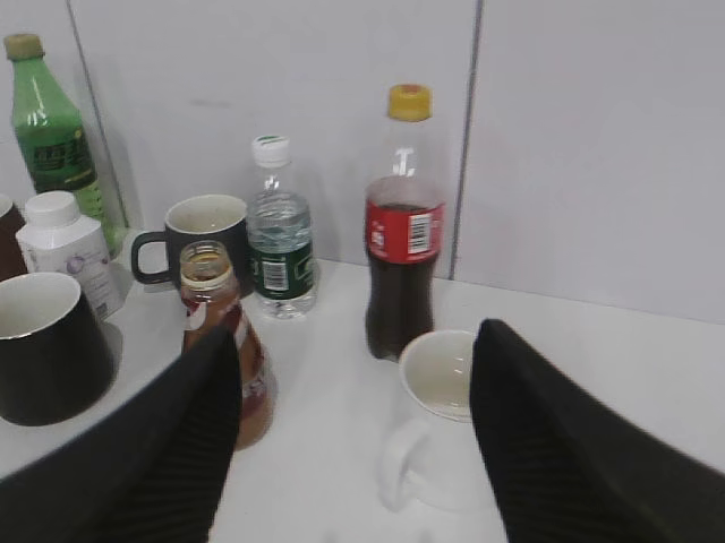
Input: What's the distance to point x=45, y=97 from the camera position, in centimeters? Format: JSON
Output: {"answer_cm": 49.2}
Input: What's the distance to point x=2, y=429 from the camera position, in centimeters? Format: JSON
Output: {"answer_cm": 40.0}
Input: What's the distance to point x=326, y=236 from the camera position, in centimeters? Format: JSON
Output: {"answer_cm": 57.8}
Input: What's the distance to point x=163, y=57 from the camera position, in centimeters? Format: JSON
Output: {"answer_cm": 51.1}
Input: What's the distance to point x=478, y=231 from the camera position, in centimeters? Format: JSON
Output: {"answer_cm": 51.4}
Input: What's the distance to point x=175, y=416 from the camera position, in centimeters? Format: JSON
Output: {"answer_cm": 8.3}
